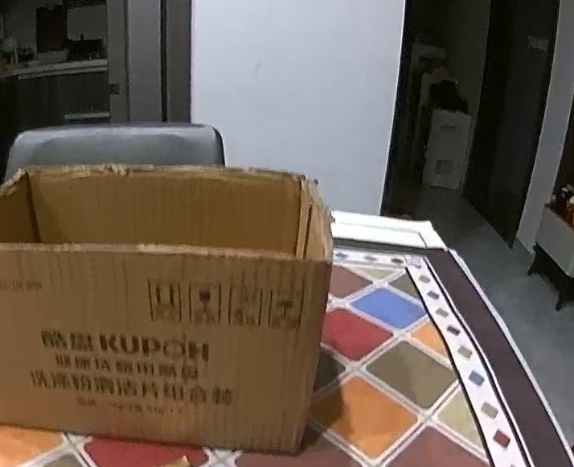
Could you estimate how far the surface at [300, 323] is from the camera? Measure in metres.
0.27 metres.
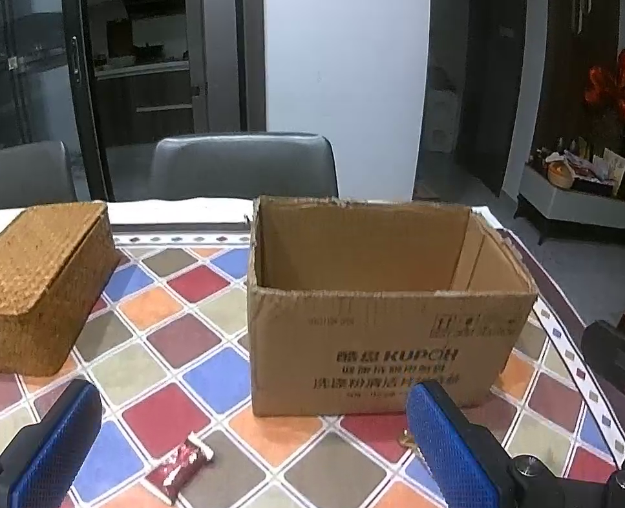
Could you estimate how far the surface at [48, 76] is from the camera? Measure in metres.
1.30 metres.
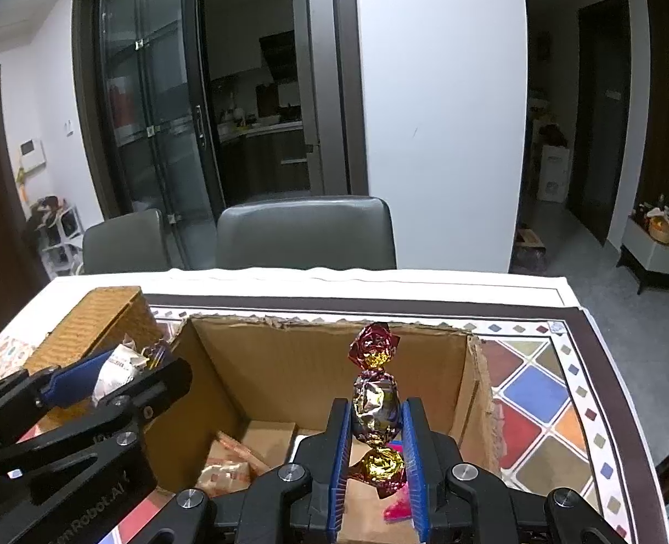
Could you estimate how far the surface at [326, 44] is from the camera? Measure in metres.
1.16 metres.
